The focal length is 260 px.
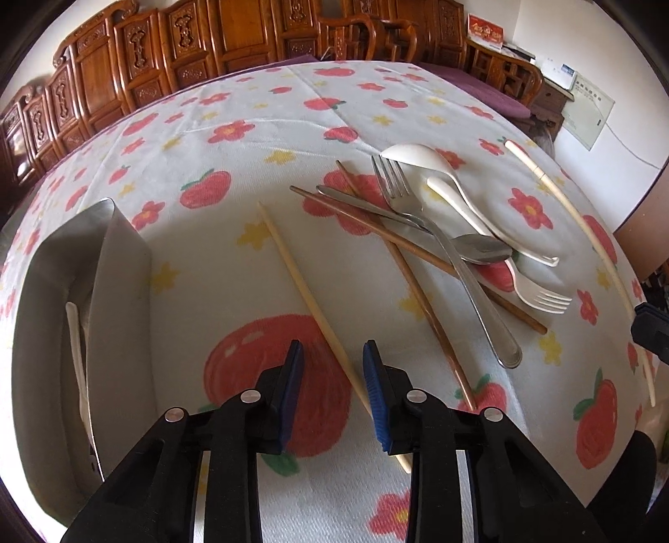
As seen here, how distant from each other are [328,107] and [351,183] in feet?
0.543

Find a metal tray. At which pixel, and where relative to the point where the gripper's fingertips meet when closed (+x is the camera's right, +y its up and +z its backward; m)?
(121, 284), offset (-0.121, 0.035, 0.020)

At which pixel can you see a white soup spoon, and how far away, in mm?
(422, 157), 170 mm

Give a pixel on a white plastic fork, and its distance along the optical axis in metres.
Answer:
[540,295], 0.142 metres

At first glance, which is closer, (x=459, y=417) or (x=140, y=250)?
(x=459, y=417)

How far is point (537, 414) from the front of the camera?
0.107 metres

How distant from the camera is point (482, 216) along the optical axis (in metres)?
0.172

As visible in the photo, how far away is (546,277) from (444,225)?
0.099 metres

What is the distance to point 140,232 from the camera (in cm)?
17.1

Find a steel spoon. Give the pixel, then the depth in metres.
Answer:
(481, 249), 0.155 metres

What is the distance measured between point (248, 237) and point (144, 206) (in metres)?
0.129

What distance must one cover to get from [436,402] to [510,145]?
35.7cm

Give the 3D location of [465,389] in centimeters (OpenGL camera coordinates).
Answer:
(7.1, -5.7, -11.8)

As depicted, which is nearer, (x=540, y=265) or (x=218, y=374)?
(x=218, y=374)

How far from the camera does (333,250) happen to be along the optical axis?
0.529ft

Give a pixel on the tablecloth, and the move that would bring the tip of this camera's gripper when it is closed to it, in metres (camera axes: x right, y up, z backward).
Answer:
(234, 176), offset (-0.086, 0.129, -0.068)

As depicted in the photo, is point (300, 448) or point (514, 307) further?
point (514, 307)

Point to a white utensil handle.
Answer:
[75, 334]

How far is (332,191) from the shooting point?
0.185m

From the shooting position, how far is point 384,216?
0.174m

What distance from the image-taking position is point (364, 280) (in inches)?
5.94

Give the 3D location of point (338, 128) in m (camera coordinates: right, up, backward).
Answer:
(0.004, 0.167, -0.239)

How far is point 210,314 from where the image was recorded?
139 mm
